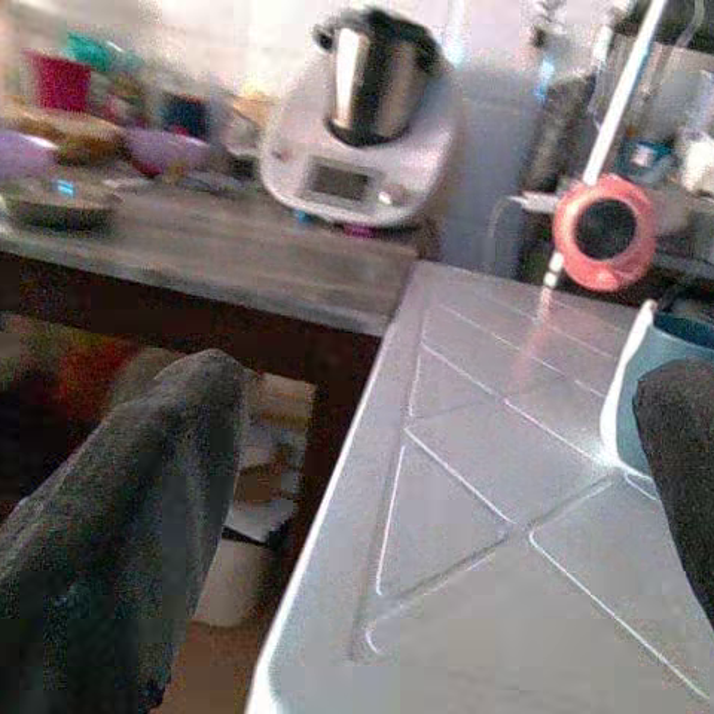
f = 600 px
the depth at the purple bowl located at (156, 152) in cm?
~99.7 centimetres
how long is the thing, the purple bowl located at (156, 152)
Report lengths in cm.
~12.3 centimetres
